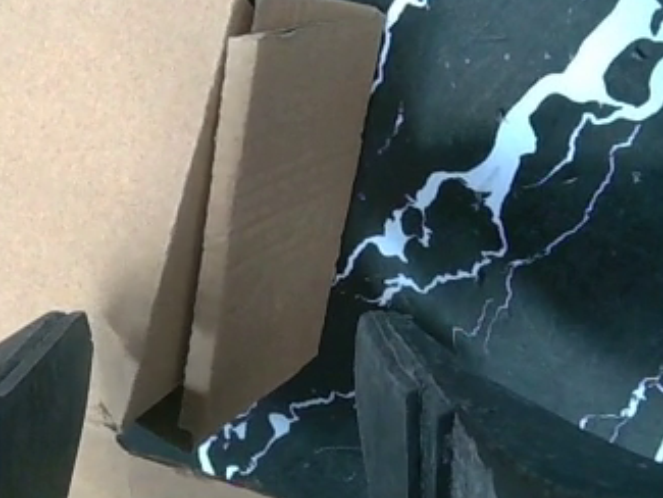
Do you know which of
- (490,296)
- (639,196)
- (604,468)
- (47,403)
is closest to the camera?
(604,468)

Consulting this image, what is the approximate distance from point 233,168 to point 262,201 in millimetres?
13

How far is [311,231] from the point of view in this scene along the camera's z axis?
0.18 meters

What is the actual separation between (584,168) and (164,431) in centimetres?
10.3

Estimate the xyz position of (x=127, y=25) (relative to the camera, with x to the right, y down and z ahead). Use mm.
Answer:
(-39, -43, 149)

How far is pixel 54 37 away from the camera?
0.518 feet

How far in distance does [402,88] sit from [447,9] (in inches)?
0.79

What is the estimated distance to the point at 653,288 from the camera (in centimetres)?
16.9

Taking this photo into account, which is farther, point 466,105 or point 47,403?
point 466,105

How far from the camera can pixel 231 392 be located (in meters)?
0.17

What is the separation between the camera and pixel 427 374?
0.11 meters

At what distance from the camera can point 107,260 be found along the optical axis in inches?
6.13

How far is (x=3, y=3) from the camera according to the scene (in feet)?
0.54

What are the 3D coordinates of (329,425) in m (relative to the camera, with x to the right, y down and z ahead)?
(-0.001, 0.048, 0.222)

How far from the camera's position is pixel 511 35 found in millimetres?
169

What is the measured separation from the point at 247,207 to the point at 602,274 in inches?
3.00

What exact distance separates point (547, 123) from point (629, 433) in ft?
0.23

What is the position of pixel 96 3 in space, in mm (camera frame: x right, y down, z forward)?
(-46, -48, 152)

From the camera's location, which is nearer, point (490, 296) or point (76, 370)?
point (76, 370)

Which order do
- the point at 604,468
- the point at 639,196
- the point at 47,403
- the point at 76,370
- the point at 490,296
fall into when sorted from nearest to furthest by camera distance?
the point at 604,468
the point at 47,403
the point at 76,370
the point at 639,196
the point at 490,296

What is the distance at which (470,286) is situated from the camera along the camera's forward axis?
0.19m

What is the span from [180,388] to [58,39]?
0.08 m

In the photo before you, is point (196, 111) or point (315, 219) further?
point (315, 219)
